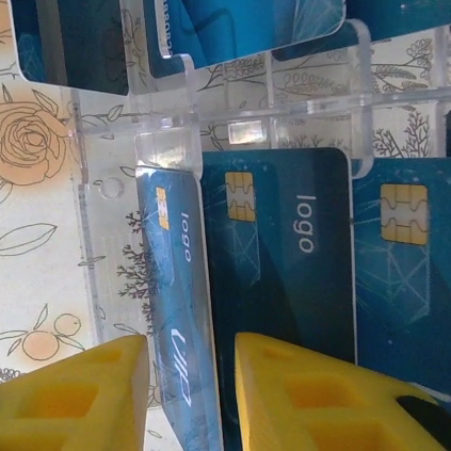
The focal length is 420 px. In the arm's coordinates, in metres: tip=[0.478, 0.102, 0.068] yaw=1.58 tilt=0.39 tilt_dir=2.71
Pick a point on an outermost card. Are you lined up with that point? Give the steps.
Outermost card: at (179, 344)
Going straight down, the gripper lands at: (188, 341)
Offset right in the image ≈ 0.000 m
Offset up in the image ≈ -0.006 m
Image right, in the arm's axes = (cos(yaw), sin(yaw)) = (cos(1.58), sin(1.58)) = (-0.009, 1.000)
Image up, in the arm's axes = (-sin(yaw), cos(yaw)) = (-1.000, -0.009)
Move = offset right · image right + offset up · image up = 0.000 · (-0.009, 1.000) + (-0.006) · (-1.000, -0.009) = (0.006, 0.000) m
Target = tip + move = (0.478, 0.102) + (0.006, 0.000) = (0.484, 0.102) m
Length of the move = √(0.006² + 0.000²) = 0.006 m
Lined up (within 0.02 m)? 0.006 < 0.02, so yes
